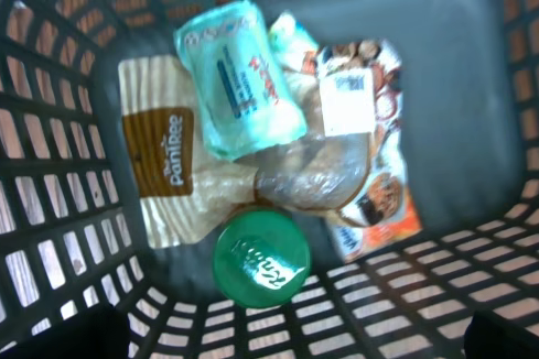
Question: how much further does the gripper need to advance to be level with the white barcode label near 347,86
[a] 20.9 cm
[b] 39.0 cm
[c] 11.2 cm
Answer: a

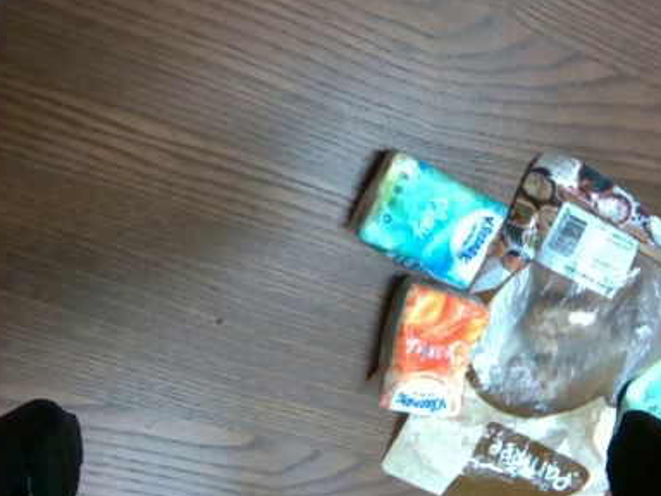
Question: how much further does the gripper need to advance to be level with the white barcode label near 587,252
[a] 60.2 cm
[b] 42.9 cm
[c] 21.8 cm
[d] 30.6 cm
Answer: c

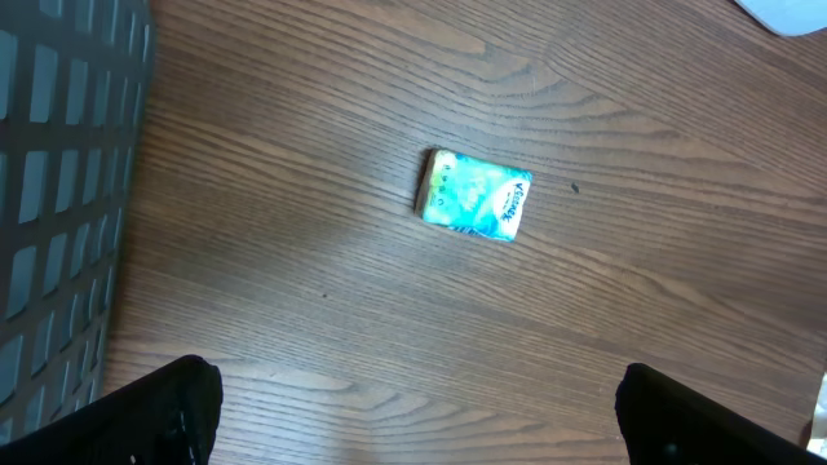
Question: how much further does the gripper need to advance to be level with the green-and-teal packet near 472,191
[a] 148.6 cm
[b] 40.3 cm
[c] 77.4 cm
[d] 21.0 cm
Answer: d

